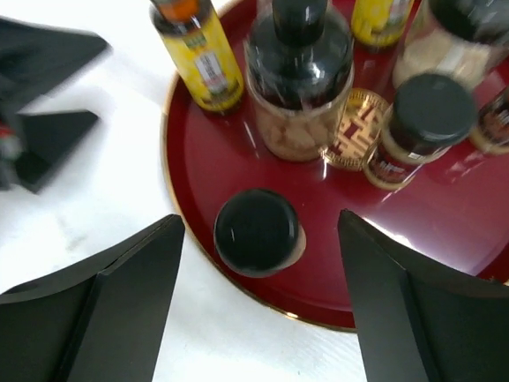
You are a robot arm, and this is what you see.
> Give me the width of the small black-capped bottle at x=255, y=230, please. Give it in meters.
Close to 0.037 meters.
> For the yellow-labelled bottle at x=204, y=54 and the large black-capped jar at x=298, y=76, whose distance to the camera is larger?
Probably the yellow-labelled bottle.
> Not the pixel distance, the real one: how far is the small black-capped bottle at x=255, y=230 from the yellow-labelled bottle at x=204, y=54 in meters?
roughly 0.127 meters
> Compute the depth of the small black-capped jar at x=420, y=120 in camera coordinates. Give it in meters.
It's 0.167 meters away.
